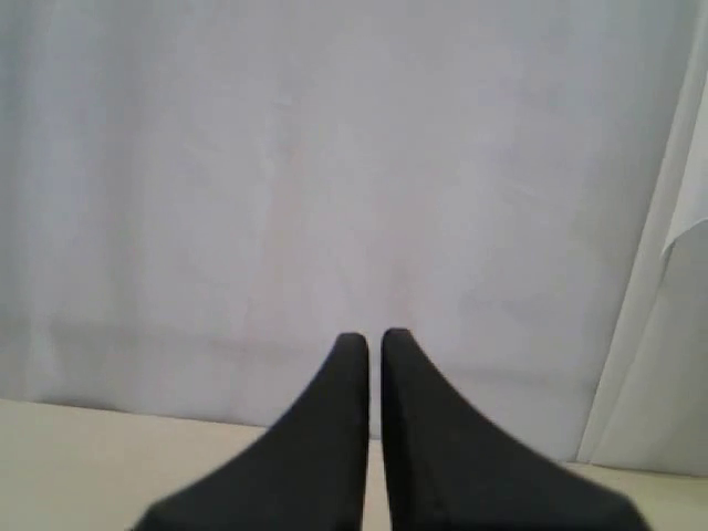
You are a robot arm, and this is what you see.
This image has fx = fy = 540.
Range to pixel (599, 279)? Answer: 0.693 metres.
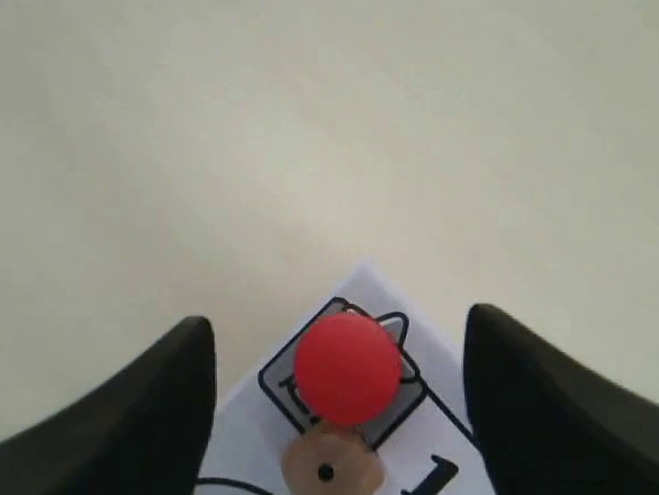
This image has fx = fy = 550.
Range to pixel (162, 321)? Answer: 0.243 metres.
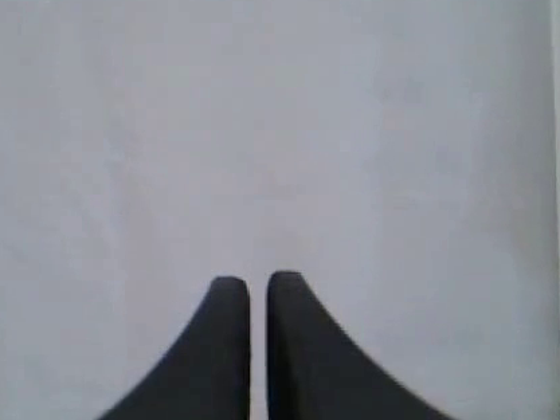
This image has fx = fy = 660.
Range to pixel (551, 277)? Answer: 0.740 metres.
